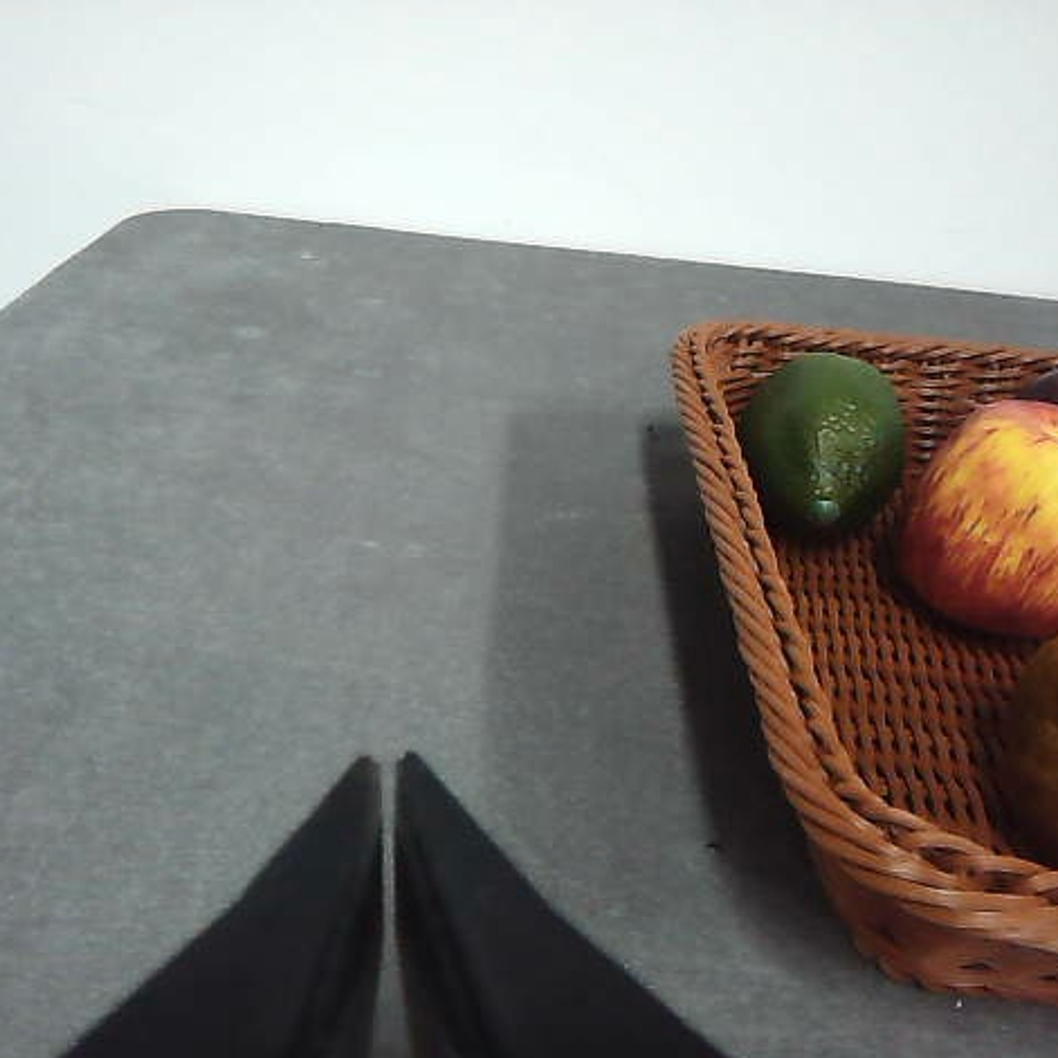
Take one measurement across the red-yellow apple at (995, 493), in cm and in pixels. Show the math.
Actual size ~ 7.1 cm
Edges: (995, 405), (995, 632)
Apparent size = 632 - 405 = 227 px
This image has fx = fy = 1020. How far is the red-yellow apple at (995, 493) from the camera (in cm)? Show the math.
Depth = focal length * actual size / apparent size = 1020 * 7.1 / 227 = 31.9 cm
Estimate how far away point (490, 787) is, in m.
0.277
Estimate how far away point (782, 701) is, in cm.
22.6
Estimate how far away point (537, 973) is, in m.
0.076
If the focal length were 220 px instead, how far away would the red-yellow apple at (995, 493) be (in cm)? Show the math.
Depth = focal length * actual size / apparent size = 220 * 7.1 / 227 = 6.9 cm
